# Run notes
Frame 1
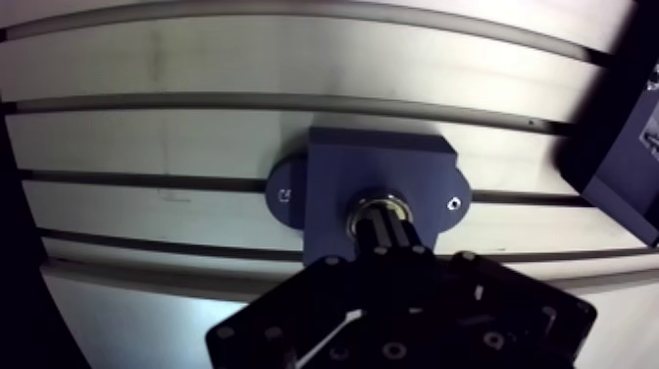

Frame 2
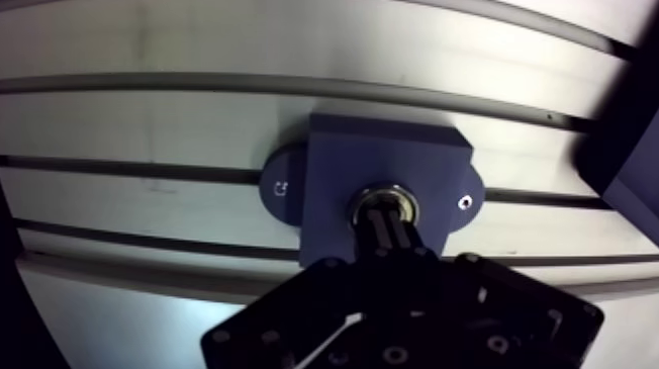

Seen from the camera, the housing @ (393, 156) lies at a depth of seventeen centimetres.
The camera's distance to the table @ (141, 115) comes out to eighteen centimetres.
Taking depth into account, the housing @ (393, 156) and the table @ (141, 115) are thirteen centimetres apart.
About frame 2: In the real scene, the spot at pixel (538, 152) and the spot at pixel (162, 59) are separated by twenty centimetres, point to point.
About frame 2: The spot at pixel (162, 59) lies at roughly seventeen centimetres from the camera.
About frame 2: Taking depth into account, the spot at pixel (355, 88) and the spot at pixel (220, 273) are fourteen centimetres apart.
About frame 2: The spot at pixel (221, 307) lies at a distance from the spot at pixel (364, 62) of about seventeen centimetres.
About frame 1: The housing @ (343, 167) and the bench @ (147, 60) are twelve centimetres apart.
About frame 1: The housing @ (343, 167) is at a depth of eighteen centimetres.
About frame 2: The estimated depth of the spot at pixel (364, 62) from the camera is seventeen centimetres.
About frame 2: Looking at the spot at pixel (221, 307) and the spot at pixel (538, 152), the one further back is the spot at pixel (221, 307).
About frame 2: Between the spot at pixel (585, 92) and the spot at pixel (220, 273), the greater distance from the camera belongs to the spot at pixel (220, 273).
